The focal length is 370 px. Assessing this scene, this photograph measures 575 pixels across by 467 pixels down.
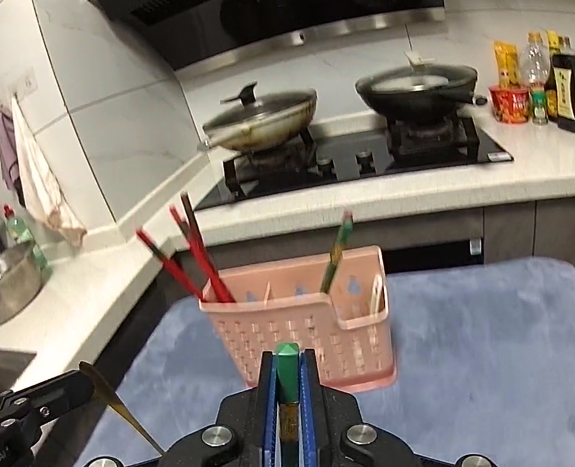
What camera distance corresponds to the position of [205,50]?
107.9cm

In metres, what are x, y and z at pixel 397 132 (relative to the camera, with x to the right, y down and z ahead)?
(0.288, -0.273, 0.928)

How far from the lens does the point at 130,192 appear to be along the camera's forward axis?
924 millimetres

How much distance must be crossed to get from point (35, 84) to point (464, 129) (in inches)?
41.50

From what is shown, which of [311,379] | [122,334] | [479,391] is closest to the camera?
[311,379]

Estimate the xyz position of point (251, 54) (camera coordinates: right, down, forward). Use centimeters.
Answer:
(-11.7, -58.4, 109.9)

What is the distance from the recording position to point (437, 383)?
1.201ft

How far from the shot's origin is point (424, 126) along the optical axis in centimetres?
88.8

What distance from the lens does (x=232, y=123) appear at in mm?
894

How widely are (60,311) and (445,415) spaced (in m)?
0.72

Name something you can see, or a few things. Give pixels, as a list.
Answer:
- thin gold utensil [116,402]

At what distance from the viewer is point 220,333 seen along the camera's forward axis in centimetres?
38.9

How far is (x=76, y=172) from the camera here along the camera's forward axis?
801 mm

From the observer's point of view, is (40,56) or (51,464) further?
(40,56)

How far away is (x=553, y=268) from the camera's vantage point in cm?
45.7

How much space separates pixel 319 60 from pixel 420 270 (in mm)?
764

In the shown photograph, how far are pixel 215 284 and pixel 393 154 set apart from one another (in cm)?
63.5

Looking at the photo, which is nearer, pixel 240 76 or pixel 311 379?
pixel 311 379
